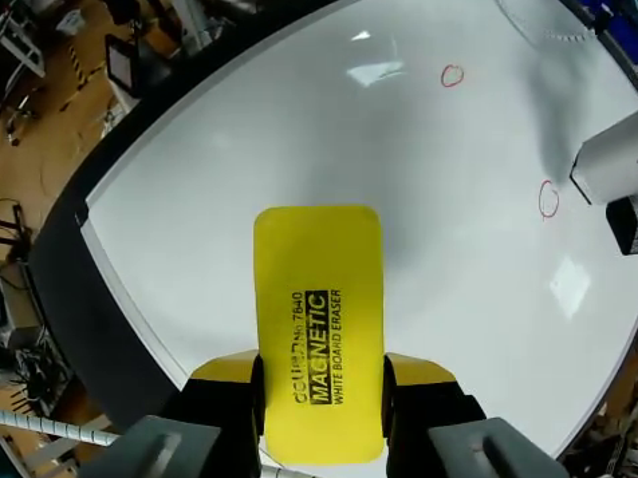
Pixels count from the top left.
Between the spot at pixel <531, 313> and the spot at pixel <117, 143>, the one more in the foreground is the spot at pixel <531, 313>.
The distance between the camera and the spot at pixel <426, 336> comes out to 19.8 cm.
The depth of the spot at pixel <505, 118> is 21.9 cm.
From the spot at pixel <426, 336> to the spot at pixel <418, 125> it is 17.5 cm.
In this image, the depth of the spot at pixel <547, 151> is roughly 21.4 cm.
